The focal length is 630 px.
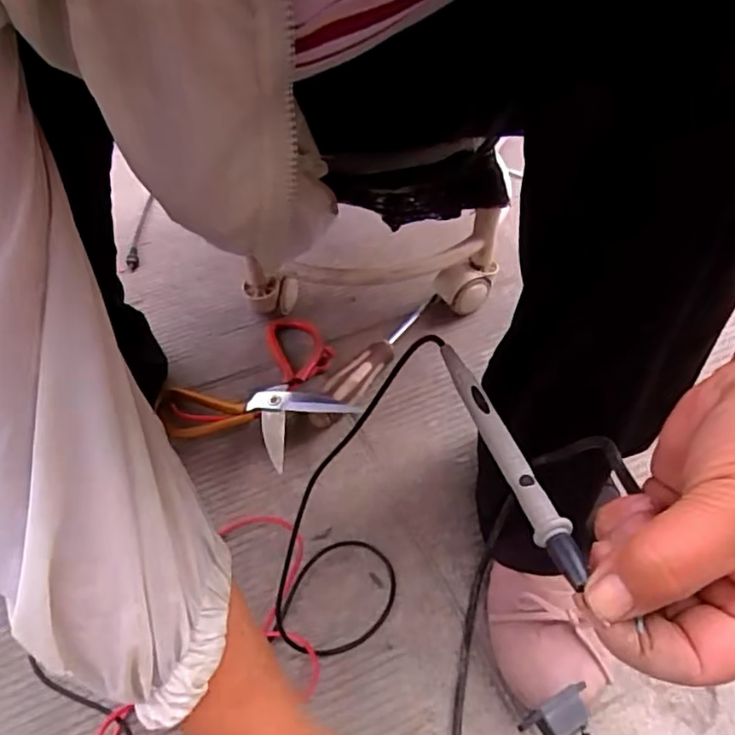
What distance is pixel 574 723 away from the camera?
0.350m

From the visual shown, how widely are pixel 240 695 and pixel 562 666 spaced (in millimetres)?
235

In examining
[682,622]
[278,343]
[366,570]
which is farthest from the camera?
[278,343]

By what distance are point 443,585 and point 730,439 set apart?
0.321 metres

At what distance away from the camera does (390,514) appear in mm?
526

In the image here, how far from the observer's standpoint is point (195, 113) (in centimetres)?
23.0

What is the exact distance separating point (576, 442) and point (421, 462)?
23.0cm

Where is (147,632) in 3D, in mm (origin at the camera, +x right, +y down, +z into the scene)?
(-89, 107, 255)

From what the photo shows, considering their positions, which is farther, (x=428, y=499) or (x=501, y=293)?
(x=501, y=293)

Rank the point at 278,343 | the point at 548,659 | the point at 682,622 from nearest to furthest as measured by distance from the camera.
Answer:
the point at 682,622
the point at 548,659
the point at 278,343

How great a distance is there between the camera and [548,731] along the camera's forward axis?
0.350 meters

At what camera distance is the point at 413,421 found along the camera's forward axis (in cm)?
59.1

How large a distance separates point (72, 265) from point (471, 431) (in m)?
0.414

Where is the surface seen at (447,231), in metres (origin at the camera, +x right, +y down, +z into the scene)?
(0.093, -0.159, 0.740)

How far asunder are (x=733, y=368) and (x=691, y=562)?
0.082 metres

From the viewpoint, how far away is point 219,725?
0.926 feet

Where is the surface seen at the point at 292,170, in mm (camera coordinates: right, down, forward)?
(-32, -85, 274)

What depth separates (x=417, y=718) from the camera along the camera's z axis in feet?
1.407

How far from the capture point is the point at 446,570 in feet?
1.627

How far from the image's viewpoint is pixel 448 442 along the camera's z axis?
574 mm

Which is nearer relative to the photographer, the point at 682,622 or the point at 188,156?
the point at 682,622

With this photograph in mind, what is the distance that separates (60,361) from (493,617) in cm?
34.7
